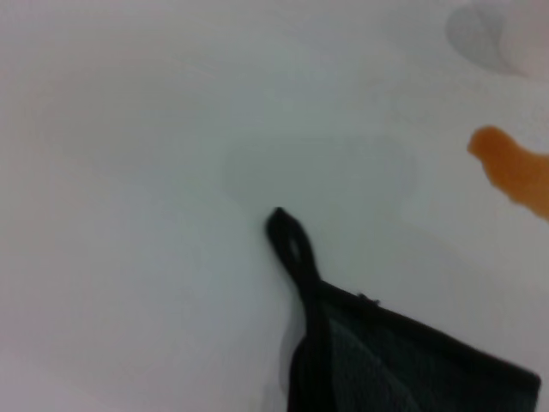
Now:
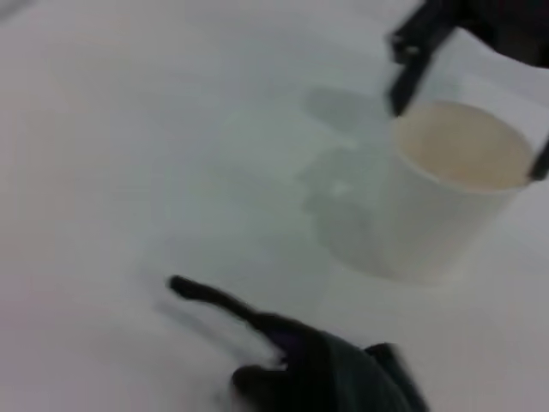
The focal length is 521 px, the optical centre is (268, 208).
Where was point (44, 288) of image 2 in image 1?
[212, 102]
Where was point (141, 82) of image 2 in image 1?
out of view
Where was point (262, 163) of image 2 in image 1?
out of view
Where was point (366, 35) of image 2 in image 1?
out of view
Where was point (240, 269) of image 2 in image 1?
[372, 84]
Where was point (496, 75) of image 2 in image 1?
out of view
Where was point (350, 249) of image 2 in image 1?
[473, 65]
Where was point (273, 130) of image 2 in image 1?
out of view
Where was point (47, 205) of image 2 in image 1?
[200, 39]
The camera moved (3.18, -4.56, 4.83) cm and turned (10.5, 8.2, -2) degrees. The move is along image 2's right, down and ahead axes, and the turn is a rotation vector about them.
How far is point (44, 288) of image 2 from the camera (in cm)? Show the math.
In image 1: (212, 102)
Lens distortion: small
Corrected for the turn = (212, 102) rotated by (-10.5, -8.2, 2) degrees = (139, 194)
Shift in x = 139 - 44 = 95 px
Pixels from centre = 139 - 268 = -129 px
Depth = (focal length · move right - pixels from centre · move ahead) / shift = (521 · 3.18 - (-129) · 4.83) / 95 = (1656.78 - (-623.07)) / 95 = 2279.85 / 95 = 24.0 cm
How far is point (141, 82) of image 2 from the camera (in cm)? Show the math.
In image 1: out of view, so can't triangulate
Depth by eye ≈ 38.1 cm
